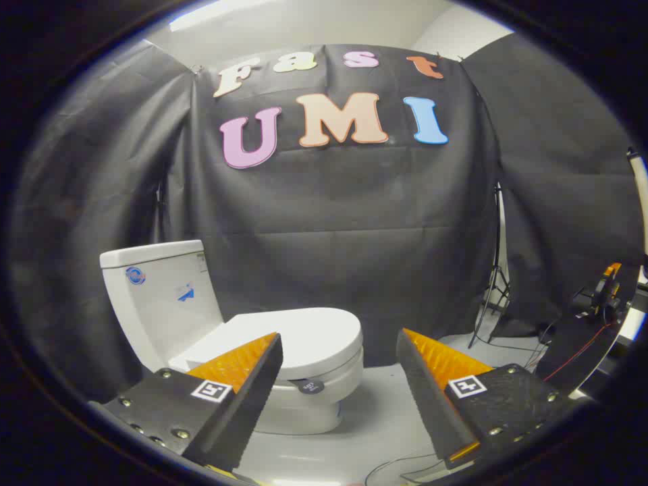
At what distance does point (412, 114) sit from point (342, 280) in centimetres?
87.8

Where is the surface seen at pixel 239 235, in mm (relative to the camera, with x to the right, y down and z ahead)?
(-356, -40, 883)

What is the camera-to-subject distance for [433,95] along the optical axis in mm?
734

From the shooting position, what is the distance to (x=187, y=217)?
878 millimetres

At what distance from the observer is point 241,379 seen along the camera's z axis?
8.2cm

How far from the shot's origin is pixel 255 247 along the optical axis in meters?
0.877

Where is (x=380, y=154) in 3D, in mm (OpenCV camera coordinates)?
(216, -406, 792)

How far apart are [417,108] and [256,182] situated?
0.806 metres

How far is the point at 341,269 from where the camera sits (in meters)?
0.835

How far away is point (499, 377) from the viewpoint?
2.15 inches

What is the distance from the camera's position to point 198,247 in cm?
63.8

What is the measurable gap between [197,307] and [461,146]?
3.958ft

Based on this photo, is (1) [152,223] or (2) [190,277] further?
(1) [152,223]

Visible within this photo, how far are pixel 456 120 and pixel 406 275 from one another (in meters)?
0.854

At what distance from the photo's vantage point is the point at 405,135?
0.771 meters

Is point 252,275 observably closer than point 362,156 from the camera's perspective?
No
